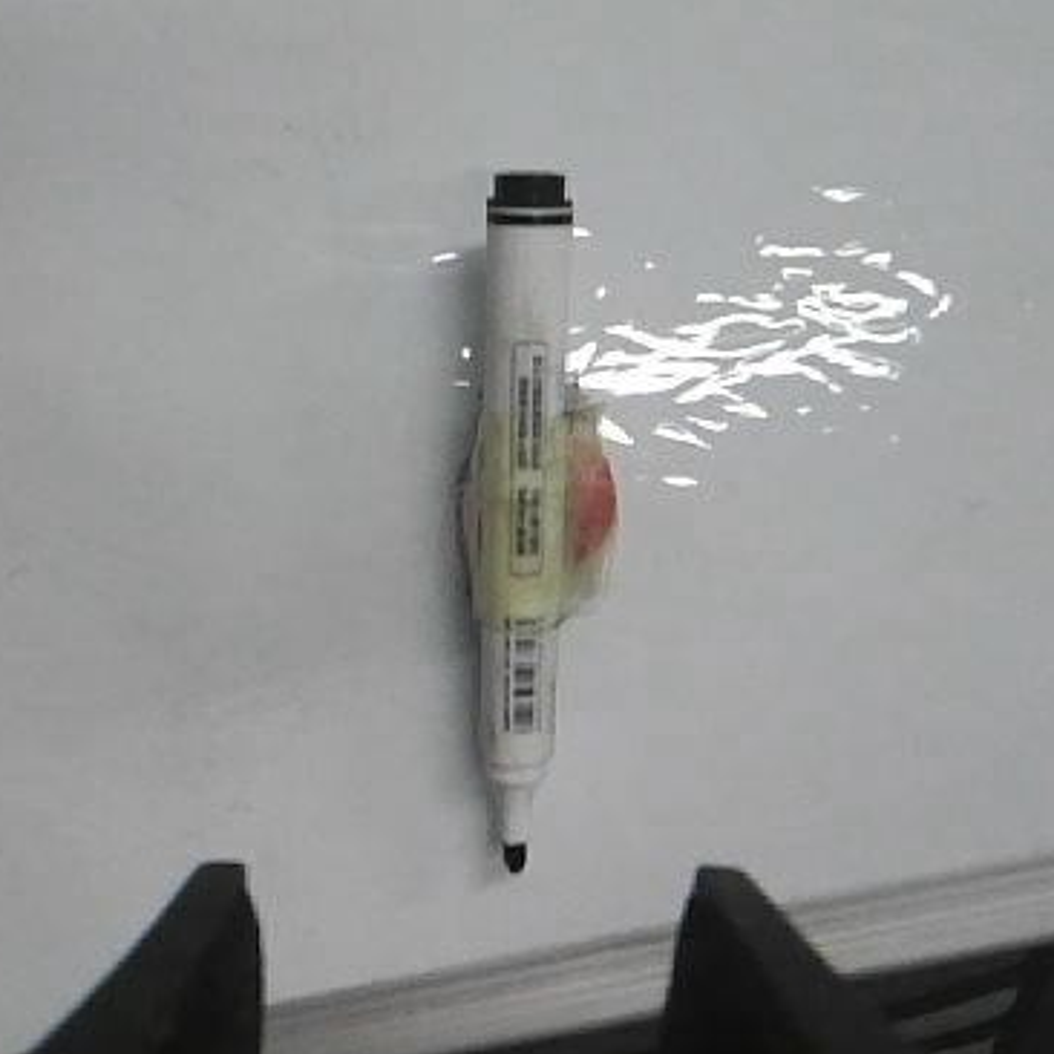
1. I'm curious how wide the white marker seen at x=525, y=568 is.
16 mm
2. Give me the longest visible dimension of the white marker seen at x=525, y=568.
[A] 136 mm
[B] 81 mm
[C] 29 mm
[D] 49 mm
A
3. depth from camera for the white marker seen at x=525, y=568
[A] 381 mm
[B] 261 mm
B
